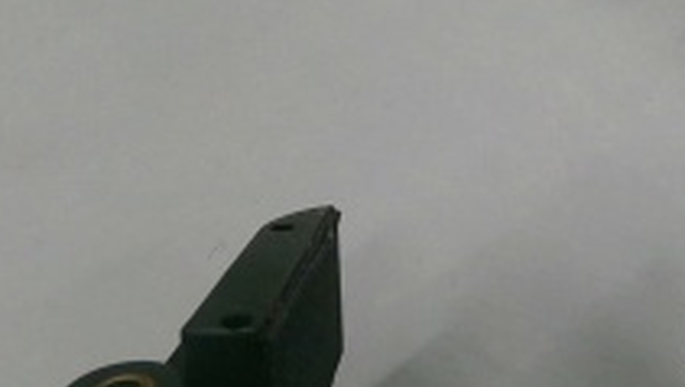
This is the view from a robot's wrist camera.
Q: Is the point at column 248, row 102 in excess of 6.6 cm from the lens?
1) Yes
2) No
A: 1
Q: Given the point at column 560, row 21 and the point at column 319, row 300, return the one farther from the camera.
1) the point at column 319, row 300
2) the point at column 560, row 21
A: 2
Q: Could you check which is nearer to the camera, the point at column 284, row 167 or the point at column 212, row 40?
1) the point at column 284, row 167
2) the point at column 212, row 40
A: 1
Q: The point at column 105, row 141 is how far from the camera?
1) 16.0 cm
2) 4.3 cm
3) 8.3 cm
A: 1
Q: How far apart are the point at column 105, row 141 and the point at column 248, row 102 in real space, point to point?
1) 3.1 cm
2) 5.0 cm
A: 1
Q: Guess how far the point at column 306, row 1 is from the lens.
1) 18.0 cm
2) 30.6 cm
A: 1
